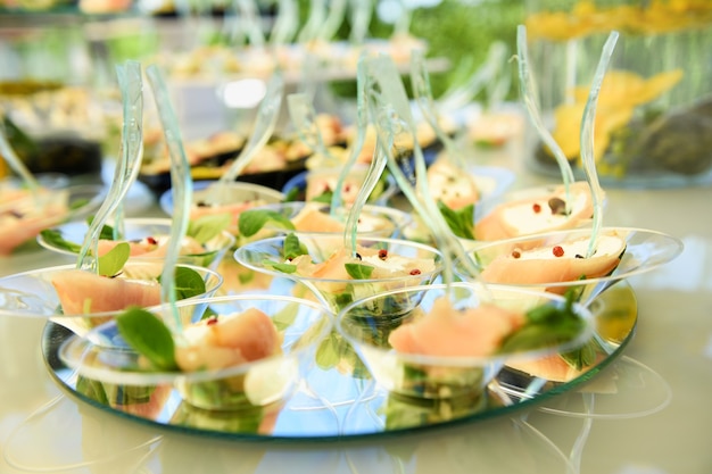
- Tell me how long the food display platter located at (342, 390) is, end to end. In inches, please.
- about 9.7 inches
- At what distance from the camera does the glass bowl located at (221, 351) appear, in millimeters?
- about 490 millimeters
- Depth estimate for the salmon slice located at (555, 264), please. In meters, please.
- about 0.561 meters
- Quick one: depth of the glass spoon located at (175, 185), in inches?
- about 19.8 inches
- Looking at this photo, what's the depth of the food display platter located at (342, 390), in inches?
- about 20.3 inches
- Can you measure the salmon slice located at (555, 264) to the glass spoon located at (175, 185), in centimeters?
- about 18.9 centimeters
